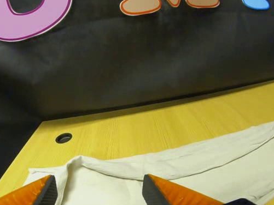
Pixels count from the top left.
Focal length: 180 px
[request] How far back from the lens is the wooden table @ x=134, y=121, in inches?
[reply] 19.8 inches
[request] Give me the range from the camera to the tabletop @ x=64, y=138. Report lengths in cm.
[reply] 46.8 centimeters
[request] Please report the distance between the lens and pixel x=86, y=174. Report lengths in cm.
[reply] 29.7 centimeters
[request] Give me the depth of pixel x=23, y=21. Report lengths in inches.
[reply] 12.3 inches
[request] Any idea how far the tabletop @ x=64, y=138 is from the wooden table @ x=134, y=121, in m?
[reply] 0.213 meters
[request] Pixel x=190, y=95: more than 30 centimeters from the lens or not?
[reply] Yes
